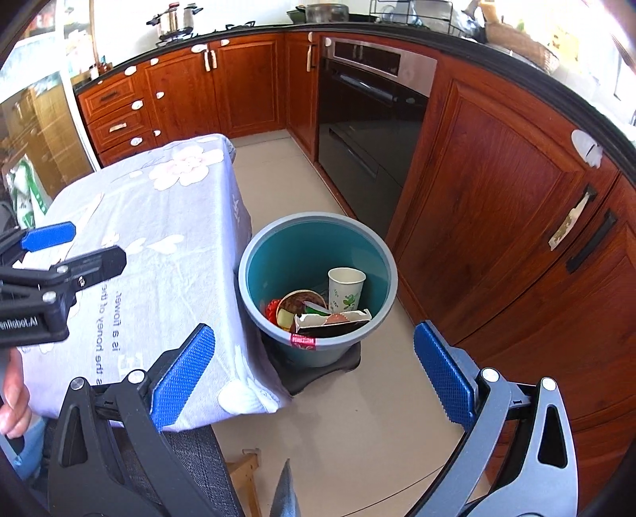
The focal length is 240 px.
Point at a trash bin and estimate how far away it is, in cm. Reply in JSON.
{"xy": [292, 253], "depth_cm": 46.4}
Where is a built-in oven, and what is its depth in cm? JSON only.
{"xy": [374, 88], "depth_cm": 52.5}
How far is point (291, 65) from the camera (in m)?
1.001
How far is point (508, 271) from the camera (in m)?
0.326
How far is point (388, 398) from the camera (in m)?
0.602
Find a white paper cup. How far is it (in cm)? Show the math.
Pixel: (345, 280)
Edges: (329, 290), (361, 289)
Span in pixels = √((361 − 329)² + (290 − 289)²) = 32 px
True span ≈ 5.6 cm
Distance = focal length × true span ÷ span in pixels = 240 × 5.6 ÷ 32 = 42.0 cm
